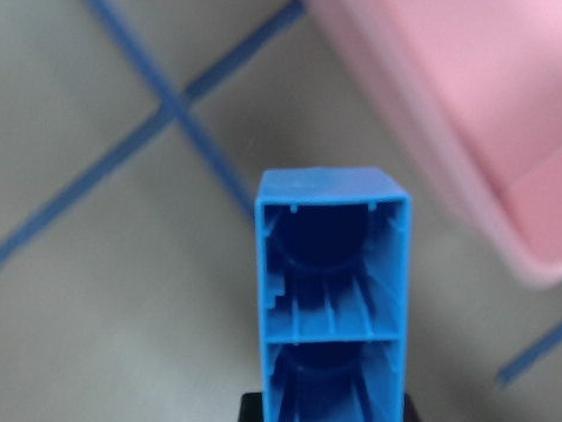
| dist the blue block at (333,330) to the spot at pixel (528,236) (millimetres) | 160 |
| more remote of the spot at pixel (428,239) and the blue block at (333,330) | spot at pixel (428,239) |
| the spot at pixel (323,292) depth (from camera) (millimetres) | 144 |
| depth to the spot at pixel (80,246) (millimetres) | 312 |
| the spot at pixel (55,15) observed depth (millimetres) | 298 |
